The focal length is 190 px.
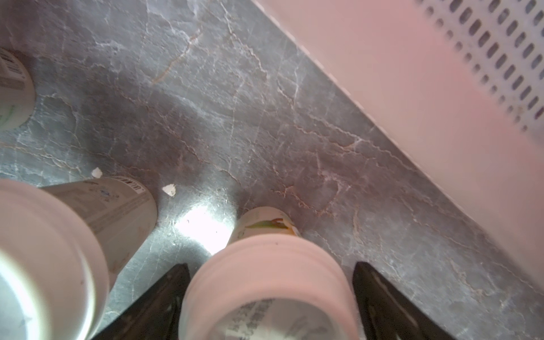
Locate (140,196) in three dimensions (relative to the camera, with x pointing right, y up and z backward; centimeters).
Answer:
(-8.2, -1.8, -12.1)

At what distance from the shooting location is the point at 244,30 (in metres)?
0.119

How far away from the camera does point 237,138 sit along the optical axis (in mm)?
130

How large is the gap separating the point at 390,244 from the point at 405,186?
4.4 centimetres

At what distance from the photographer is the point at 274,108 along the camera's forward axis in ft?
0.419

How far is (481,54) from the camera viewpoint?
0.405 ft

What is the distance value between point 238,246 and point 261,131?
77 millimetres

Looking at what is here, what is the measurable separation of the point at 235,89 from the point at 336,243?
12.9 centimetres

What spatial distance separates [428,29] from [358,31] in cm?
4.5

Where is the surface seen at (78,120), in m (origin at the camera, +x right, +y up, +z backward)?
(-0.123, 0.028, -0.122)

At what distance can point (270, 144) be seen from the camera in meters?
0.132

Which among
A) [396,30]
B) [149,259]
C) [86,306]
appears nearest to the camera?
[86,306]

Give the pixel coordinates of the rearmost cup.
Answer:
[264, 265]

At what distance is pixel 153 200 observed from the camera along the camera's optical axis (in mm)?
132

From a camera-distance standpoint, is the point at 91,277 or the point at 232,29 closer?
the point at 91,277

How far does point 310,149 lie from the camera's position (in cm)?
13.3

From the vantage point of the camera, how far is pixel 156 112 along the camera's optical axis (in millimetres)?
124

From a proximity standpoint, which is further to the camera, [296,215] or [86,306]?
[296,215]
